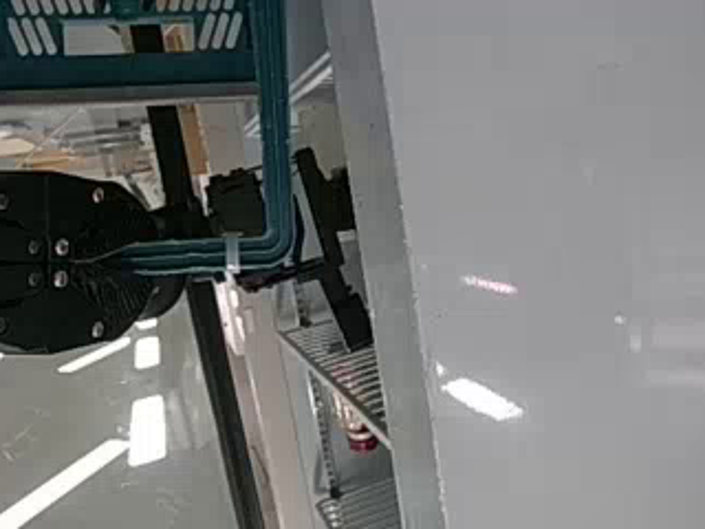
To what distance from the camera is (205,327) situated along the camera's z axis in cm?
68.2

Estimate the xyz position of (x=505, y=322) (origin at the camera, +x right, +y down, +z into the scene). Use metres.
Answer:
(0.061, 0.024, 0.200)

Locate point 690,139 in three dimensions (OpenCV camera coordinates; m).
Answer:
(0.144, -0.054, 0.218)

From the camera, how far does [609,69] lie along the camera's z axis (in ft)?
0.658

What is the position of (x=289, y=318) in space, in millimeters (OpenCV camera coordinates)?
(-94, 79, 698)

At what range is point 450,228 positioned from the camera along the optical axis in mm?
186

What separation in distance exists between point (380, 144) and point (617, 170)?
0.339 feet

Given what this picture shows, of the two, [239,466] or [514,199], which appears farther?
[239,466]

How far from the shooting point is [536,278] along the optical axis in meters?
0.202

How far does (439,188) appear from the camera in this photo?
0.183 metres

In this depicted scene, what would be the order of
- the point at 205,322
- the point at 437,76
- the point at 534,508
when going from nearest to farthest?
1. the point at 437,76
2. the point at 534,508
3. the point at 205,322

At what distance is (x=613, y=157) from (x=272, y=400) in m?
0.623

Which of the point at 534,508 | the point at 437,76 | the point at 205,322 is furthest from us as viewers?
the point at 205,322

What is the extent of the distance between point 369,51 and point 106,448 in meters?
0.783

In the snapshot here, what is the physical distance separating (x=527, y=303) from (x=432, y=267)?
0.152ft

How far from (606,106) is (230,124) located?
0.576m

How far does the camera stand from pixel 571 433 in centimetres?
21.9

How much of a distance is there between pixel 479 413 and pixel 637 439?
0.285ft

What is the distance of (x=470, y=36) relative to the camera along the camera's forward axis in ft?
0.591

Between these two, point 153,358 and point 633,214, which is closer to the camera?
point 633,214

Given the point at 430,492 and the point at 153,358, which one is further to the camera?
the point at 153,358

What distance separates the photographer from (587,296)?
0.211 meters

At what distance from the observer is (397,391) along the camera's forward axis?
0.208 metres
